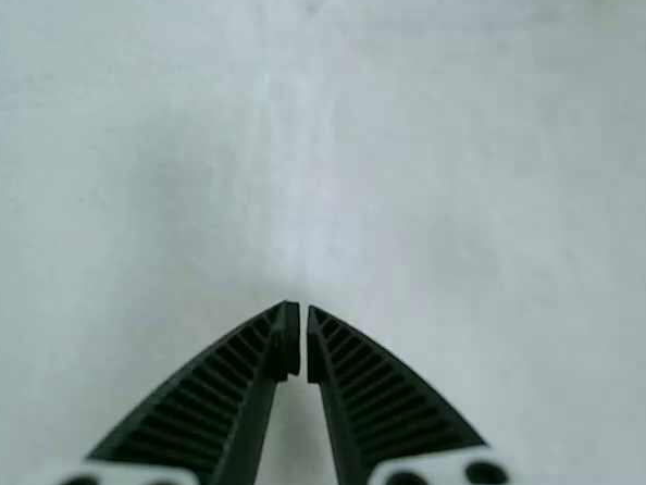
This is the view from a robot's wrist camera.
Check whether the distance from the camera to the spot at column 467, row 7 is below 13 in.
yes
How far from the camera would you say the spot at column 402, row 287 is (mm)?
145 mm
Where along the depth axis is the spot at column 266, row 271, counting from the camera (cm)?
16.0 cm
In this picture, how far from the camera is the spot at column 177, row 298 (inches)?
6.6 in
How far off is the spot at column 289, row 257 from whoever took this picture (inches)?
6.2 in
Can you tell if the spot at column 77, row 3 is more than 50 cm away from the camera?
no
